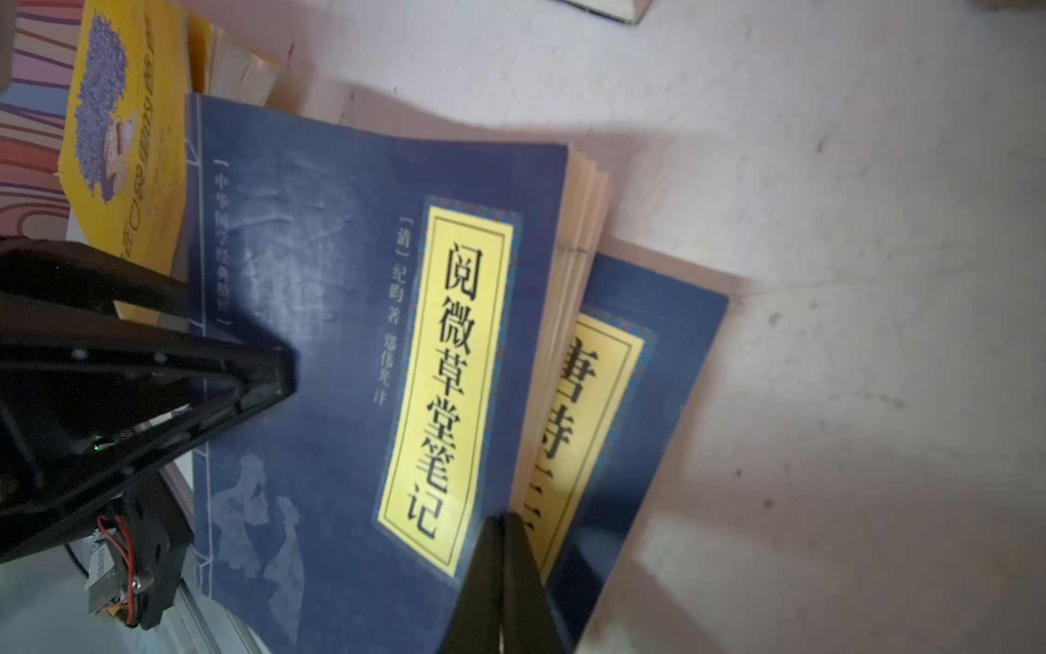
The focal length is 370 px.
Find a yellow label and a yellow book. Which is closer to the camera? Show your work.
Yellow label: pixel (433, 471), depth ≈ 10.5 cm
Yellow book: pixel (121, 159), depth ≈ 19.7 cm
Comparison: 10.5 < 19.7
Answer: yellow label
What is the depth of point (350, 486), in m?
0.121
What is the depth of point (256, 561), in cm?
14.9
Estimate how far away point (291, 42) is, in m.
0.179
